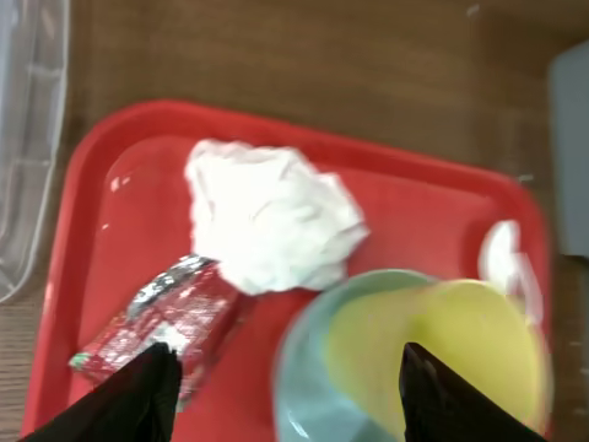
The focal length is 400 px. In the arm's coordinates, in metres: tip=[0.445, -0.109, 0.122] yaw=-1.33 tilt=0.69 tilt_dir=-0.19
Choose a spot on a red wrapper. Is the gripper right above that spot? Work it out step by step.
Red wrapper: at (161, 322)
Spot straight below the gripper: (215, 320)
Error right in the picture ≈ -0.027 m
Error up in the picture ≈ -0.001 m
Picture right, in the arm's axes = (cos(yaw), sin(yaw)) = (cos(-1.33), sin(-1.33)) = (0.238, -0.971)
Picture up, in the arm's axes = (-sin(yaw), cos(yaw)) = (0.971, 0.238)
Move = error right * picture right + error up * picture up = -0.027 * (0.238, -0.971) + (-0.001) * (0.971, 0.238) = (-0.007, 0.026) m
New position = tip + move = (0.445, -0.109) + (-0.007, 0.026) = (0.438, -0.083) m
Distance to move = sqrt((-0.007)^2 + 0.026^2) = 0.027 m
Lined up (within 0.02 m)? 0.027 >= 0.02, so no
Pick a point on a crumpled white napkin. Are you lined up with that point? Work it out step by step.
Crumpled white napkin: at (271, 219)
Spot straight below the gripper: (215, 320)
Error right in the picture ≈ 0.023 m
Error up in the picture ≈ 0.050 m
Picture right, in the arm's axes = (cos(yaw), sin(yaw)) = (cos(-1.33), sin(-1.33)) = (0.238, -0.971)
Picture up, in the arm's axes = (-sin(yaw), cos(yaw)) = (0.971, 0.238)
Move = error right * picture right + error up * picture up = 0.023 * (0.238, -0.971) + 0.050 * (0.971, 0.238) = (0.054, -0.010) m
New position = tip + move = (0.445, -0.109) + (0.054, -0.010) = (0.499, -0.119) m
Distance to move = sqrt(0.054^2 + (-0.010)^2) = 0.055 m
Lined up (within 0.02 m)? 0.055 >= 0.02, so no
